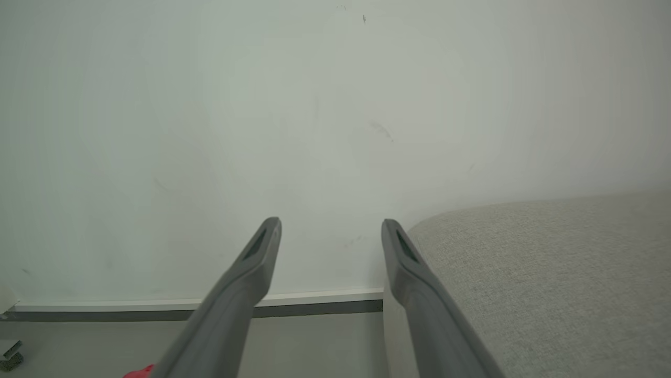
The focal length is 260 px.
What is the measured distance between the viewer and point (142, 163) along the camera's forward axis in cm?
46.5

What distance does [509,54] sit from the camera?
14.65 inches

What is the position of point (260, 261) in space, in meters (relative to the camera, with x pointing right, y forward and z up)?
(-0.023, 0.082, -0.016)

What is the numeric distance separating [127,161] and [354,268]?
0.499 metres

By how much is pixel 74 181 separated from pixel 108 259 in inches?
7.60

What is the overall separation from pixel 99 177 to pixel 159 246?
0.177m

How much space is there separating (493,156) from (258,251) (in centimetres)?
49.1

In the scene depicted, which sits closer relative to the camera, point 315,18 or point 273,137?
point 315,18

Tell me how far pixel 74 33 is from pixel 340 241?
572 mm

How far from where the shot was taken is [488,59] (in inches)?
14.83

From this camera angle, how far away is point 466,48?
37.1 centimetres

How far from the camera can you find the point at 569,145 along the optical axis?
430mm

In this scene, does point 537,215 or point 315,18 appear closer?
point 537,215

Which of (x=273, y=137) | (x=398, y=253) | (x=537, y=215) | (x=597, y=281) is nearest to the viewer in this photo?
(x=398, y=253)

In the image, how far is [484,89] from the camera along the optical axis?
0.397 m

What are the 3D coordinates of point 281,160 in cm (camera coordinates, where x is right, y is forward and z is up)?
(-9.3, 45.9, 9.2)

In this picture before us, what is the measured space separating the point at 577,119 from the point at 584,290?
379 mm

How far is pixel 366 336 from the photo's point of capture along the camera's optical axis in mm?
571

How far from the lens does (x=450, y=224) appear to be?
0.323 meters

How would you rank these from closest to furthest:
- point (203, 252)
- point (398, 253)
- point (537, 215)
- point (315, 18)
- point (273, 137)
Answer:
point (398, 253) → point (537, 215) → point (315, 18) → point (273, 137) → point (203, 252)

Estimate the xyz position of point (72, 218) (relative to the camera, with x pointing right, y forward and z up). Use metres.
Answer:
(-0.559, 0.523, -0.016)

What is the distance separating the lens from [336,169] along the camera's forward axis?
46.6 cm

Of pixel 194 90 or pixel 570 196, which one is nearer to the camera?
pixel 194 90
